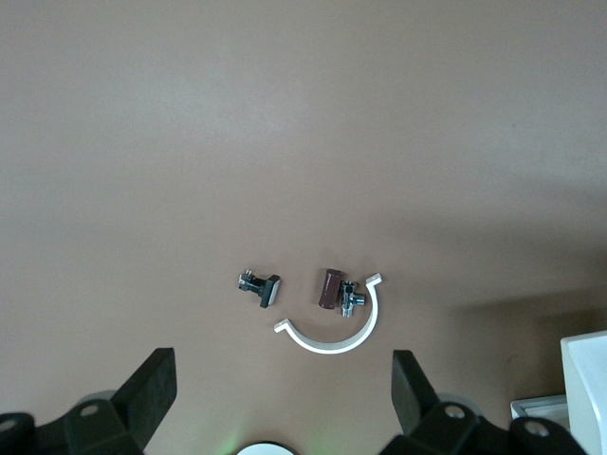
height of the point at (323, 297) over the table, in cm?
about 2.3 cm
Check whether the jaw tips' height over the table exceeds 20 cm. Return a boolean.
true
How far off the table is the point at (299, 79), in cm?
about 0.0 cm
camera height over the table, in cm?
about 59.1 cm
